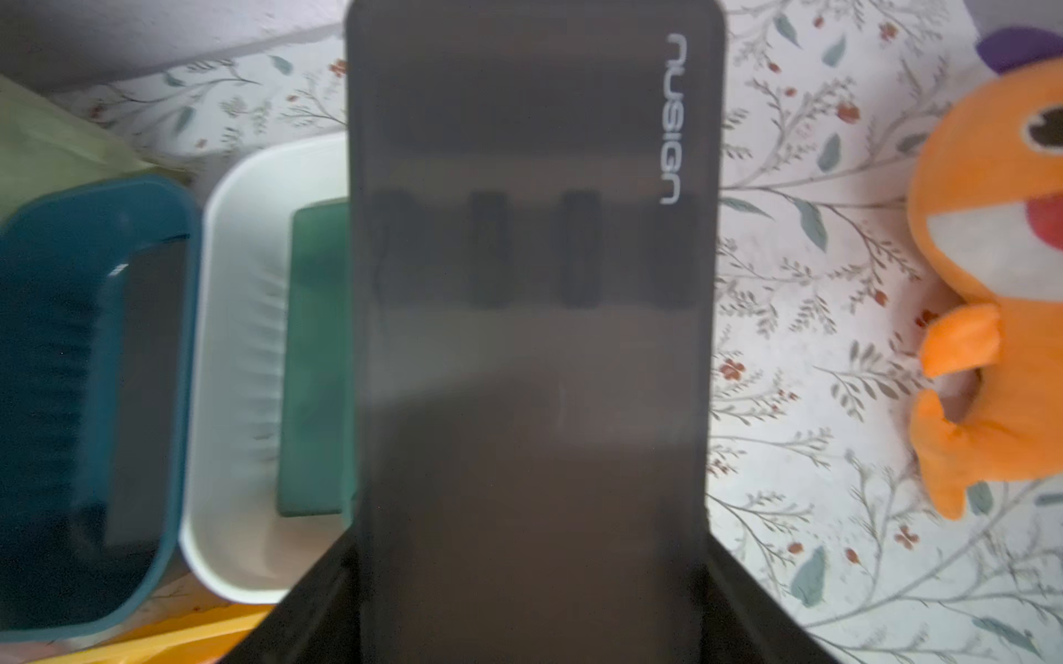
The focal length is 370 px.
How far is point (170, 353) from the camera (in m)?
0.261
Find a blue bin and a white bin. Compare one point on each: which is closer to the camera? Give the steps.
Blue bin: pixel (101, 245), depth ~ 28.5 cm
White bin: pixel (249, 549), depth ~ 20.9 cm
Depths: 20.9 < 28.5
Closer: white bin
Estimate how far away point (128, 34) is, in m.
0.356
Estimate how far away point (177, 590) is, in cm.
25.2
